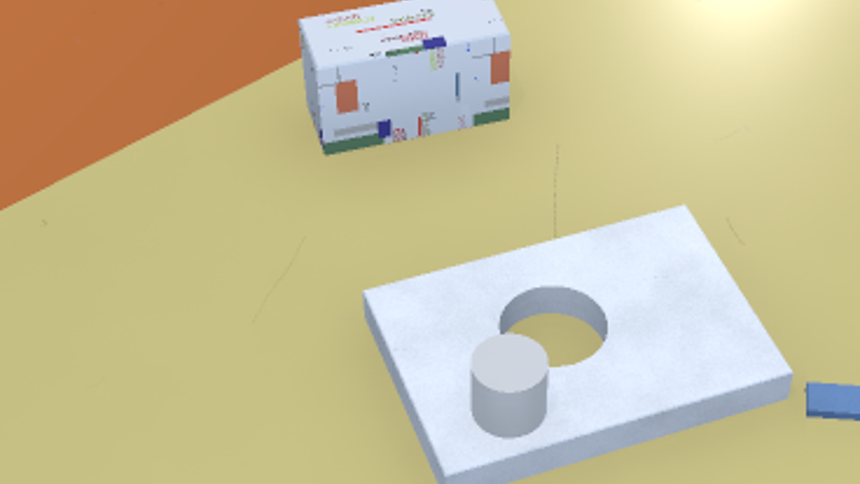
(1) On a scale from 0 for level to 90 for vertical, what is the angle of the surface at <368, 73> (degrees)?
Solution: 89
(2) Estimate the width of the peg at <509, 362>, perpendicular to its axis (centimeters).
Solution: 2
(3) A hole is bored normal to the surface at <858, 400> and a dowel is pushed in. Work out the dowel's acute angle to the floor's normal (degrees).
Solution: 1
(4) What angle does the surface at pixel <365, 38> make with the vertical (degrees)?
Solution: 90
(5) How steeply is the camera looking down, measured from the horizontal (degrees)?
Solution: 45
